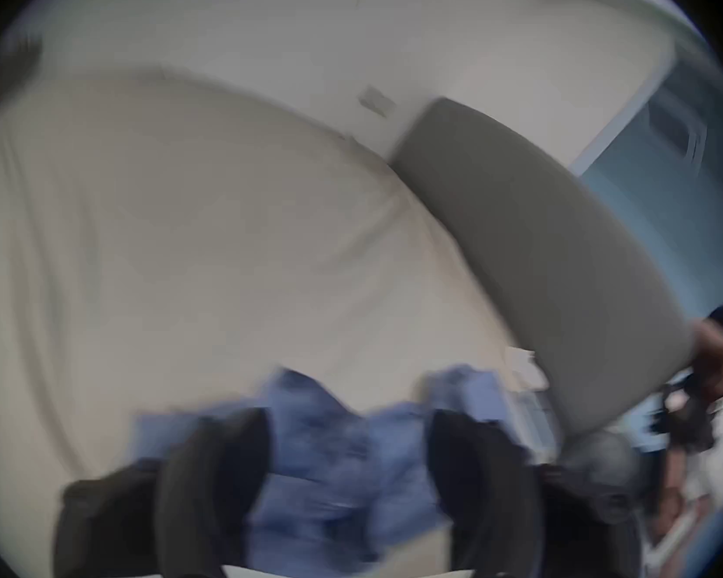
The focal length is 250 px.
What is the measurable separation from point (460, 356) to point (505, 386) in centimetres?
16.1

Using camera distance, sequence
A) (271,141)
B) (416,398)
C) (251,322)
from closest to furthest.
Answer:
1. (251,322)
2. (416,398)
3. (271,141)

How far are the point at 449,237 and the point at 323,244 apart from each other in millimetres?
638

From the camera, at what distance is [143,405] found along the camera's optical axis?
0.137 metres

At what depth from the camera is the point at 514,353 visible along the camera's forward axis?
57.0 centimetres

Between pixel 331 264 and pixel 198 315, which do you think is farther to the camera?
pixel 331 264

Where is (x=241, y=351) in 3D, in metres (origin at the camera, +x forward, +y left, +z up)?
(0.226, 0.121, -0.063)

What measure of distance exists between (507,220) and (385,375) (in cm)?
68.6

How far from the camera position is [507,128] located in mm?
720

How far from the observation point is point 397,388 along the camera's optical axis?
303mm

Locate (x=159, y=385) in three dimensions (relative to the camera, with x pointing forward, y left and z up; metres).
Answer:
(0.157, 0.176, -0.082)

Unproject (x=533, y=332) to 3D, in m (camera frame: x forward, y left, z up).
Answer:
(0.598, -0.497, -0.118)

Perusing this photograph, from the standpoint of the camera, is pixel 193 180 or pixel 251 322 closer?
pixel 251 322

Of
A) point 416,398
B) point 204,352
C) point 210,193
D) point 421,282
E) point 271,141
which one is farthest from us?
point 271,141

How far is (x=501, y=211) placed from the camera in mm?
725

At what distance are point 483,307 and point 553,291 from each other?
216mm

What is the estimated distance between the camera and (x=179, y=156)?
0.356 m

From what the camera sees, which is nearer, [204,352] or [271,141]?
[204,352]

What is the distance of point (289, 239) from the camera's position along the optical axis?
383mm

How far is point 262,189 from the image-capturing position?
0.432 m

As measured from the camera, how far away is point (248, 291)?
278 millimetres

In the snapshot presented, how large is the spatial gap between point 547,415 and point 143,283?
0.831 m

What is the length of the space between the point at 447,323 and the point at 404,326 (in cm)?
12.9
